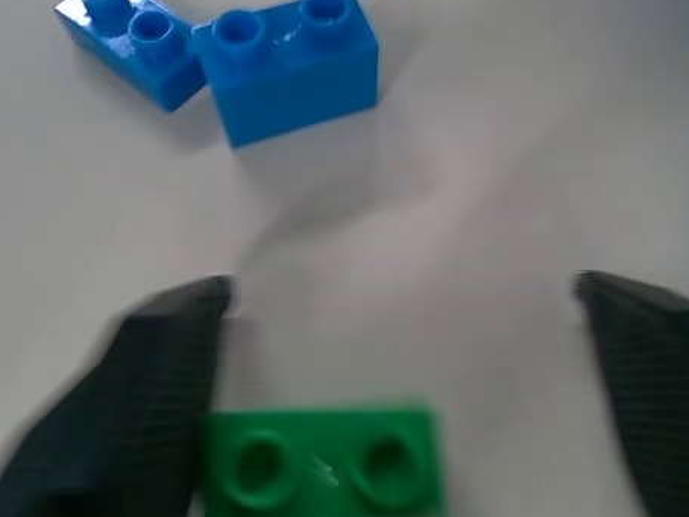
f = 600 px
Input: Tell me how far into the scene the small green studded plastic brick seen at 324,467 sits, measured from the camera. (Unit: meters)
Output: 0.081 meters.
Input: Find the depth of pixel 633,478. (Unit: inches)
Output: 3.1 inches.
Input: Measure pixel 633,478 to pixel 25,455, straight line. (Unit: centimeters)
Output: 7.3 centimeters.
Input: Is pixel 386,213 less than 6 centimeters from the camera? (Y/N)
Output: N.
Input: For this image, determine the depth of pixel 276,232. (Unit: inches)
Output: 4.7 inches.
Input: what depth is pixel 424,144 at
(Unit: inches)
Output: 4.9 inches.
